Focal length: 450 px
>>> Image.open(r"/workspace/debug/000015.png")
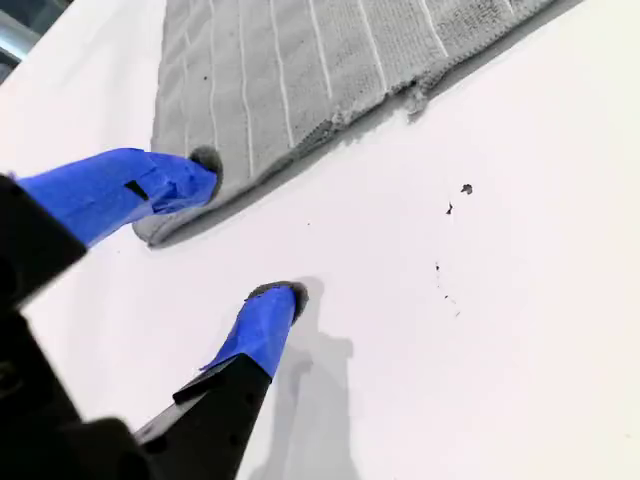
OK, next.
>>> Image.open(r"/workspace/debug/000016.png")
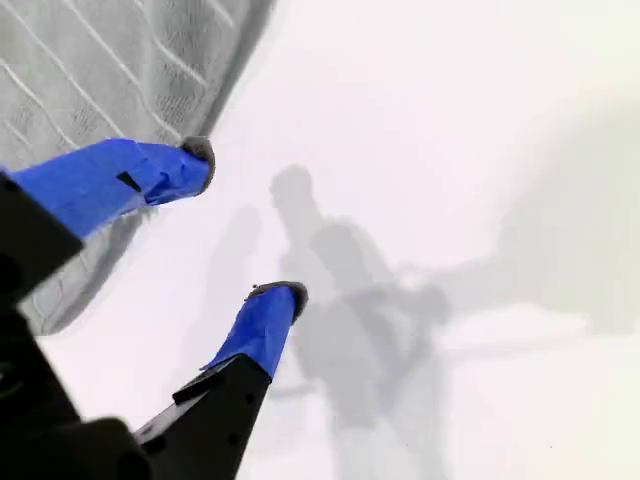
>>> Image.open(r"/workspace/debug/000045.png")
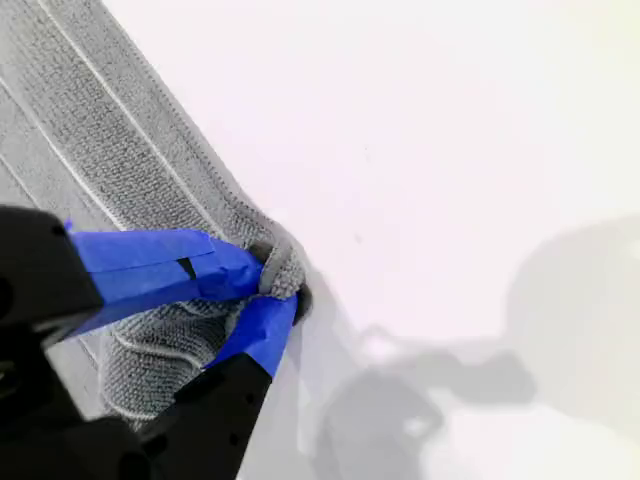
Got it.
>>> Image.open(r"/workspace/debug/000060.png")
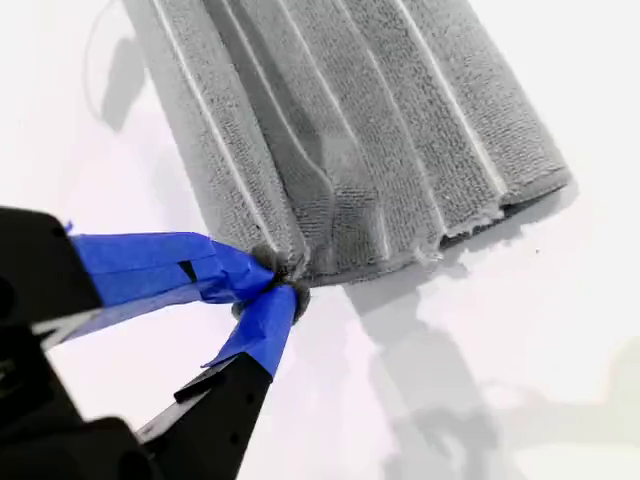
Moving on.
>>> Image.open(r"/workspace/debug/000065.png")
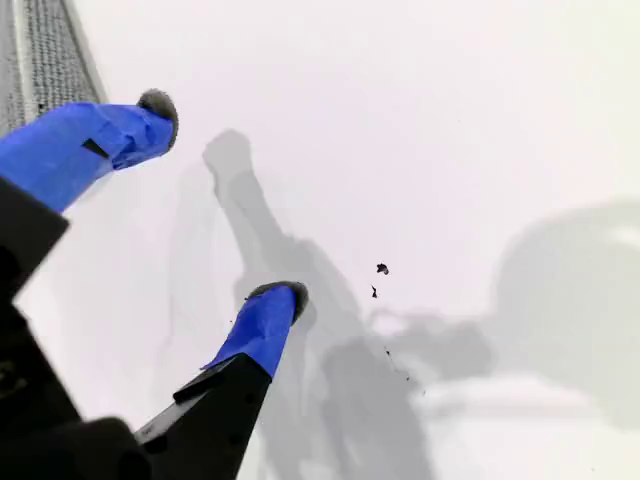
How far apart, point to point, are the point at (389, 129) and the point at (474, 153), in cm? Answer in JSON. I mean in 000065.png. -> {"result_cm": 2.7}
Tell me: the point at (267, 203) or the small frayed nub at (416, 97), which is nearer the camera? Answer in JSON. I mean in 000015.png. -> {"result": "small frayed nub at (416, 97)"}
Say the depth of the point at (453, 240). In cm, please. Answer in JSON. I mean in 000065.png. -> {"result_cm": 13.8}
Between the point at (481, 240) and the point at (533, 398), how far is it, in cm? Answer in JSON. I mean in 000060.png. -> {"result_cm": 6.6}
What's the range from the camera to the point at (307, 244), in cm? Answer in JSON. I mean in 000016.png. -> {"result_cm": 19.9}
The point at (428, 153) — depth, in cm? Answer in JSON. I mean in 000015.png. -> {"result_cm": 16.1}
